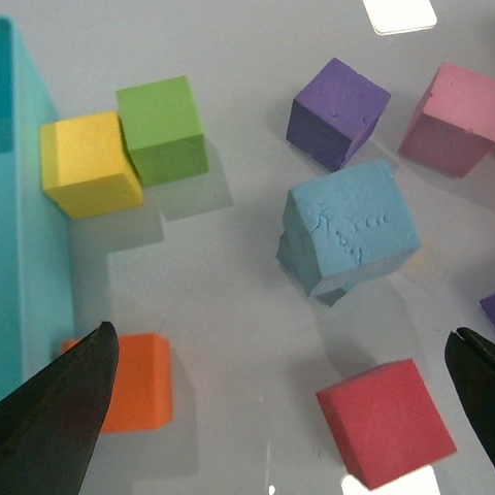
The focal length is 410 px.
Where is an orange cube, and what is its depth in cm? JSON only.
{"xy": [142, 399], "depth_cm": 25.3}
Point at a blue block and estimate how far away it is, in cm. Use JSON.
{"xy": [351, 232], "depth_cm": 23.7}
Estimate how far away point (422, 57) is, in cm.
42.2
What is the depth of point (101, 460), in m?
0.296
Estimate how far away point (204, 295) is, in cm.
34.0
